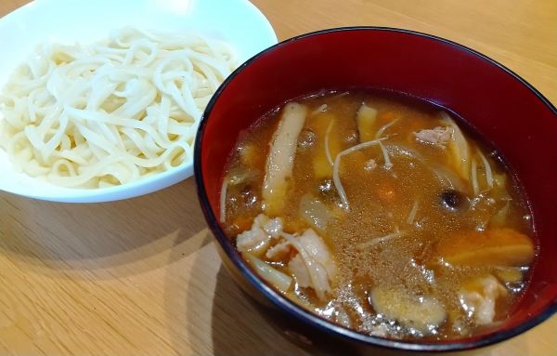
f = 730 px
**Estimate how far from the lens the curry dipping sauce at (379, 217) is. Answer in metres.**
0.253m

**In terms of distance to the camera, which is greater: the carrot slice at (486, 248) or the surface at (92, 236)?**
the surface at (92, 236)

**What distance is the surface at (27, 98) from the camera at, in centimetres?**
33.4cm

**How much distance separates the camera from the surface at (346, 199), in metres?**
0.258m

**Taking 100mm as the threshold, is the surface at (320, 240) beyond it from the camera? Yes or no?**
yes

